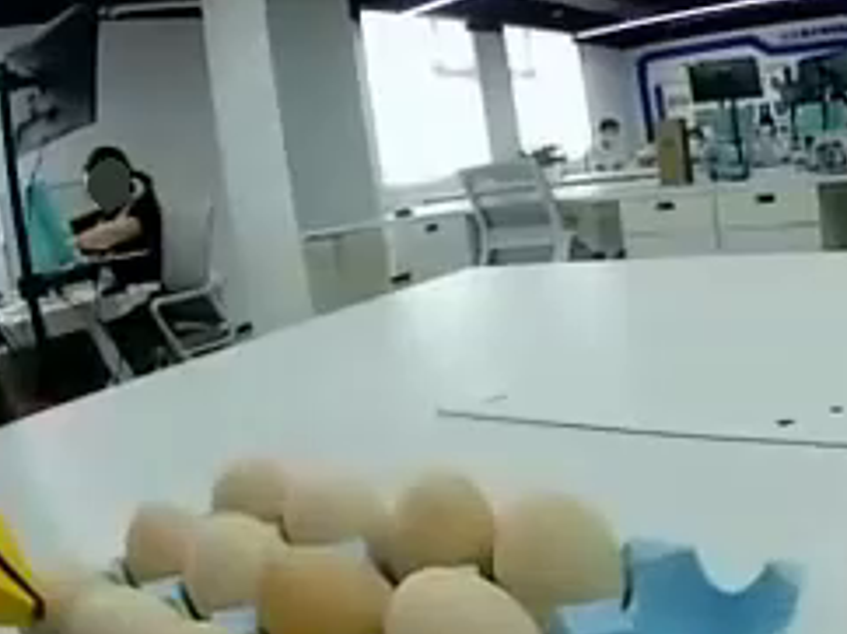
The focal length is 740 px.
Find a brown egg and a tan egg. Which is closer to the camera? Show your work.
Brown egg: pixel (323, 597), depth: about 18.9 cm
Tan egg: pixel (558, 555), depth: about 20.9 cm
Compare the depths: 18.9 < 20.9
Closer: brown egg
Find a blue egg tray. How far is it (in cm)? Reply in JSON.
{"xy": [673, 607], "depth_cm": 20.8}
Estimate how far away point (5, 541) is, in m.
0.189
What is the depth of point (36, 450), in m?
0.539
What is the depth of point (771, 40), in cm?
557.3
